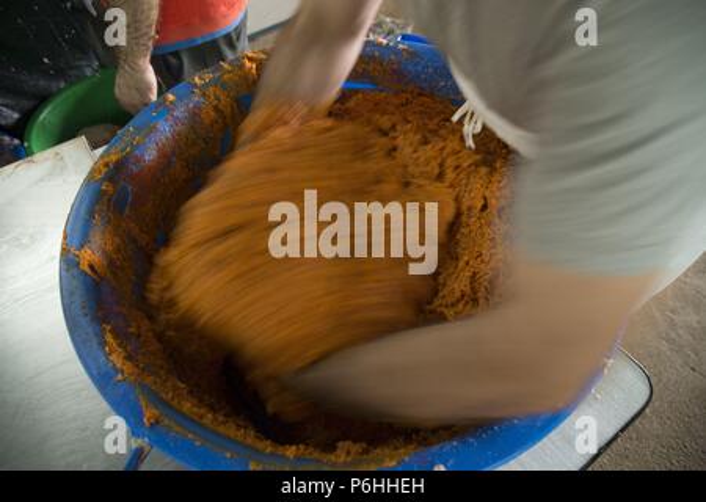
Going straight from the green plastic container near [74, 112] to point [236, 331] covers 1.11 meters.
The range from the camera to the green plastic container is 2.02 meters.
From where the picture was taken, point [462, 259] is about 1.26 meters away.
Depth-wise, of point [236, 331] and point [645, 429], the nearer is point [236, 331].
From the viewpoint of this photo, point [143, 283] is 1.25 meters away.
